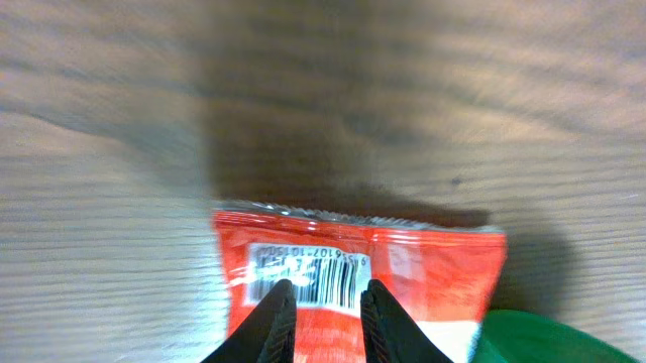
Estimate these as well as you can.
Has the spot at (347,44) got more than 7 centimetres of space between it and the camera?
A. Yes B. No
A.
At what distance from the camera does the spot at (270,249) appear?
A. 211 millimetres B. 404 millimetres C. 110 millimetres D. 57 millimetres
C.
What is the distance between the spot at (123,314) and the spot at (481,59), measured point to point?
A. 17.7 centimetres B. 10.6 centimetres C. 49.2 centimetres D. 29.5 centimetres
A.
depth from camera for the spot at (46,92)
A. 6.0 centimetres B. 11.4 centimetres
B.
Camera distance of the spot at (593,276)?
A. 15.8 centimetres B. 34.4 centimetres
A.
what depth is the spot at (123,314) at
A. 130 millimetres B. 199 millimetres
A.
